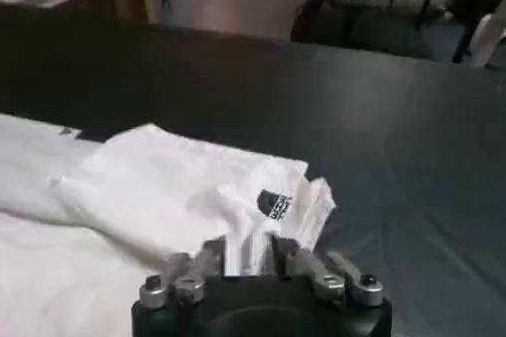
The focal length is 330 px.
### Does the small dark printed logo fit in 5.1 cm of space side to side?
yes

